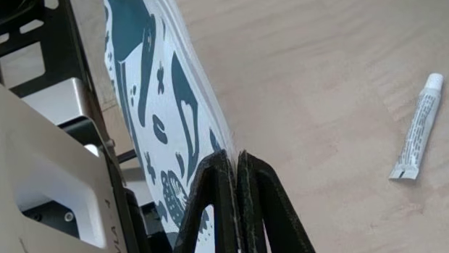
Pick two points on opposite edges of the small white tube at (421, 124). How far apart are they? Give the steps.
Real span ≈ 7.4 cm
Endpoints: (402, 179), (440, 74)
Apparent span = √((440 − 402)² + (179 − 74)²) = 112 px
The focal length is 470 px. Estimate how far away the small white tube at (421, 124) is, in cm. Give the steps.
Depth = focal length × real span ÷ apparent span = 470 × 7.4 ÷ 112 = 31.1 cm
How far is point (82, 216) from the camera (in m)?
0.462
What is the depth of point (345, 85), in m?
0.321
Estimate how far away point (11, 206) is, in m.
0.291
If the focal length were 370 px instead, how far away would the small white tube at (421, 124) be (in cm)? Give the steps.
Depth = focal length × real span ÷ apparent span = 370 × 7.4 ÷ 112 = 24.4 cm
